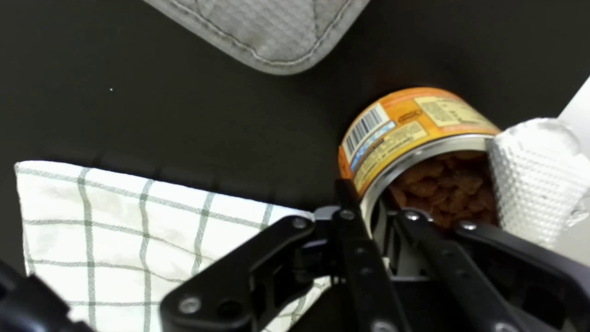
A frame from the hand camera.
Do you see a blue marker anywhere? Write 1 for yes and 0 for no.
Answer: 0
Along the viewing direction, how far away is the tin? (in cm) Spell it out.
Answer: Sixteen centimetres
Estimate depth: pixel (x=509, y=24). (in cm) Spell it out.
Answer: Seventeen centimetres
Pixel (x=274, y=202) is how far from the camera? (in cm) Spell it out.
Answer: Twenty-three centimetres
